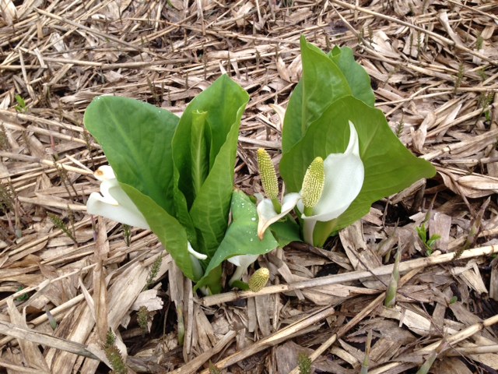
Along the camera's viewing axis, the large green leaf at (215, 158) is 77 cm out.
The distance between the camera and the green sprout at (427, 240) comes out to 98 cm.
The image puts the flower bud at (313, 183) at a depth of 76 cm.
Of the surface at (313, 81) and the surface at (120, 262), the one nearer the lens is the surface at (313, 81).
